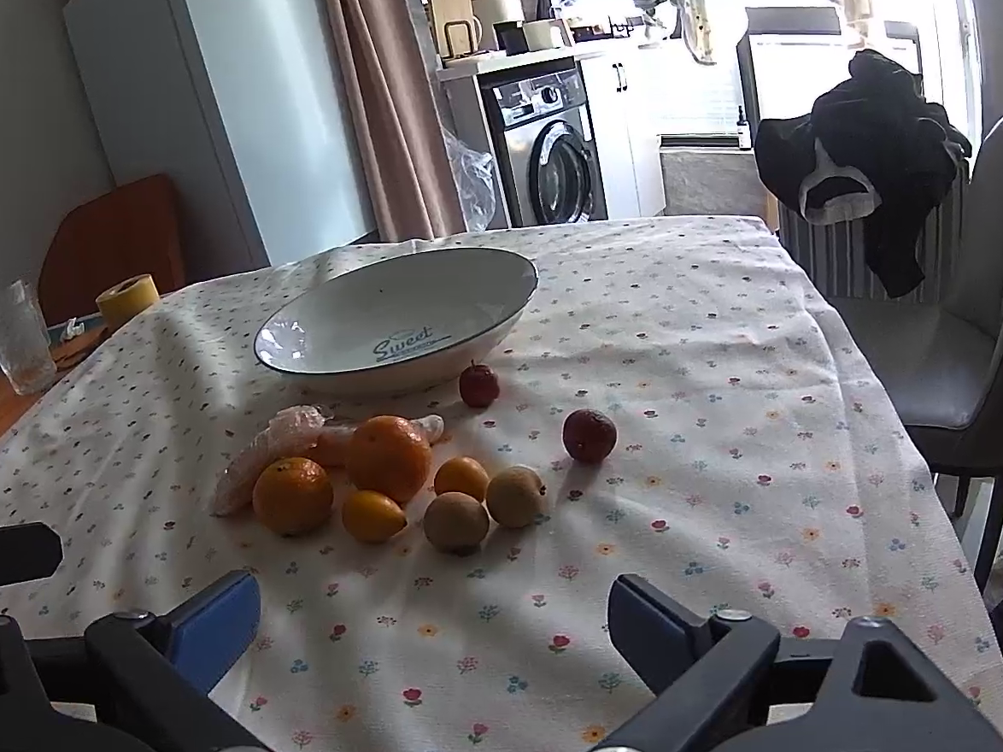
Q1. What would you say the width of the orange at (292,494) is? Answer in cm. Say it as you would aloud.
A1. four centimetres

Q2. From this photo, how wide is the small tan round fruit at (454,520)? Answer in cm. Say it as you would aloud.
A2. three centimetres

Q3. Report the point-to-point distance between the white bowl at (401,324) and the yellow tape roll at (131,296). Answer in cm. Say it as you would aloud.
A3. forty-two centimetres

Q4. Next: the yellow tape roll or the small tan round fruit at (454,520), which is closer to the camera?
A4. the small tan round fruit

